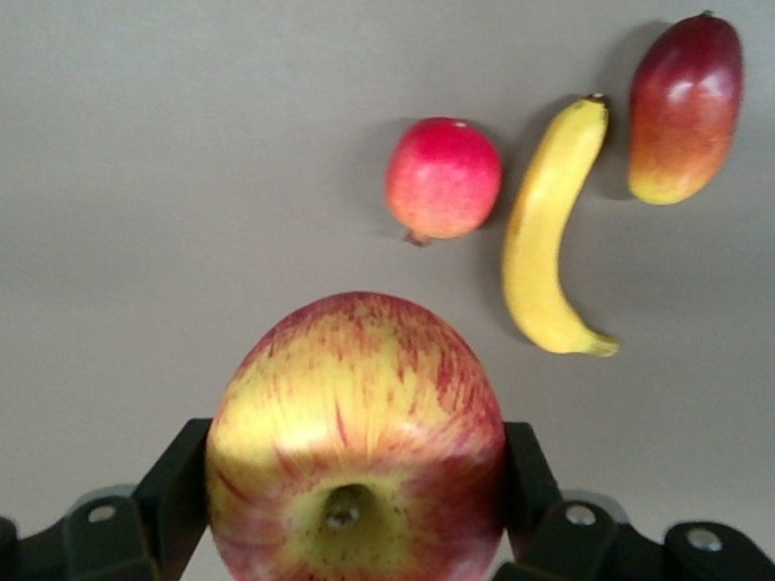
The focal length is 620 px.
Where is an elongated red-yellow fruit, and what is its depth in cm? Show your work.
Position in the image: (686, 109)
Edges: (684, 199), (688, 20)
Span in the image = √((688 - 684)² + (199 - 20)²) = 179 px
True span ≈ 11.4 cm
Depth = focal length × true span / span in the image = 620 × 11.4 / 179 = 39.5 cm
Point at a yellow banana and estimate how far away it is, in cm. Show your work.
Position in the image: (554, 234)
Edges: (552, 119), (561, 352)
Span in the image = √((561 - 552)² + (352 - 119)²) = 233 px
True span ≈ 16.8 cm
Depth = focal length × true span / span in the image = 620 × 16.8 / 233 = 44.7 cm
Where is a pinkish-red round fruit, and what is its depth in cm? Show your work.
Position in the image: (442, 180)
Edges: (443, 117), (443, 237)
Span in the image = 237 - 117 = 120 px
True span ≈ 7.7 cm
Depth = focal length × true span / span in the image = 620 × 7.7 / 120 = 39.8 cm
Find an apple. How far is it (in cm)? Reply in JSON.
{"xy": [354, 456], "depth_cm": 12.7}
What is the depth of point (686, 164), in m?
0.396
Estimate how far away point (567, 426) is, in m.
0.498
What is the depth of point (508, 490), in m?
0.138
